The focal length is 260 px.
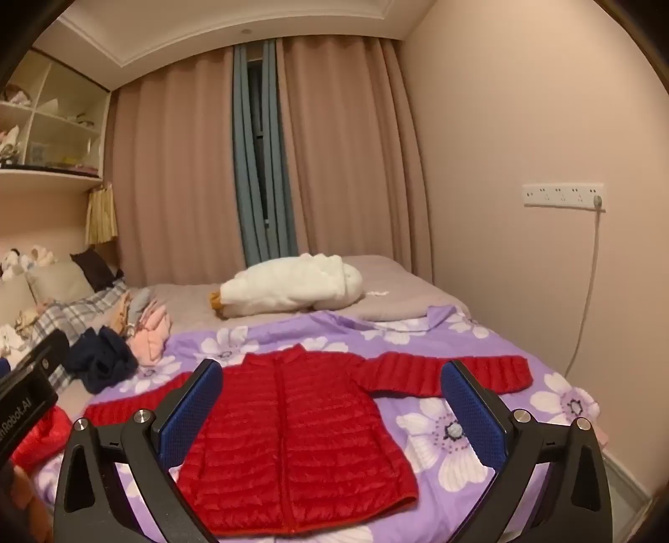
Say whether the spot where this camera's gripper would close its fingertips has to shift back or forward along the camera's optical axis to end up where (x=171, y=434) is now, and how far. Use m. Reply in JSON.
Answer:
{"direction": "back", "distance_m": 0.067}

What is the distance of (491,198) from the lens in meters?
0.967

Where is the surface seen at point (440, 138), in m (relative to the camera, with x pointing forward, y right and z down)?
(1.211, 0.612, -0.852)

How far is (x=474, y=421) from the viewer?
0.076 m

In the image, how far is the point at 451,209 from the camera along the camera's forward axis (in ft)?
4.297

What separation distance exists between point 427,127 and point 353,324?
4.345 ft

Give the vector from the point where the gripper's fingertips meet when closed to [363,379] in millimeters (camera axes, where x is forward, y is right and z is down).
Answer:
(401, 62, 165)

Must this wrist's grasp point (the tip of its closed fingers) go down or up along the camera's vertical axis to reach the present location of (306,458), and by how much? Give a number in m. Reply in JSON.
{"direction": "down", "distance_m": 0.227}

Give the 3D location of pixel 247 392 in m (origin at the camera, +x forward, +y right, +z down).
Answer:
(0.529, -0.197, 0.242)

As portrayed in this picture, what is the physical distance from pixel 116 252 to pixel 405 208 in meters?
1.993

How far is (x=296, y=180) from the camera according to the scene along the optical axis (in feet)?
4.596

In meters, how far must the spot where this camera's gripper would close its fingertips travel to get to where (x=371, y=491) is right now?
0.273

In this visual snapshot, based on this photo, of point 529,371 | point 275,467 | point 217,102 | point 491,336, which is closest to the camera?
point 275,467

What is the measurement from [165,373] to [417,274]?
58.59 inches

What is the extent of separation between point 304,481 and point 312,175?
1470 millimetres

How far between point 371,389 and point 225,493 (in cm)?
34.6

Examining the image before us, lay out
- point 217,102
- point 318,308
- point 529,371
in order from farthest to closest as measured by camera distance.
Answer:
point 217,102 > point 318,308 > point 529,371

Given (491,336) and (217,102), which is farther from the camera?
(217,102)

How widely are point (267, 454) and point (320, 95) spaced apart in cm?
175.0

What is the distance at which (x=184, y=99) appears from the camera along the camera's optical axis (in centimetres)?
116.6

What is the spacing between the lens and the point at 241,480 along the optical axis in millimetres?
281

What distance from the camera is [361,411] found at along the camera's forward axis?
17.37 inches

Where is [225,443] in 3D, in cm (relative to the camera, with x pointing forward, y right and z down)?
(36.7, -19.3, 27.9)

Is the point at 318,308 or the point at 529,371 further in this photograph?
the point at 318,308

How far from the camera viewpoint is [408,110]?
136.4 centimetres

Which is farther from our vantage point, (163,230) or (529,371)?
(163,230)

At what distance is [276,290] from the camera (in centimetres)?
86.1
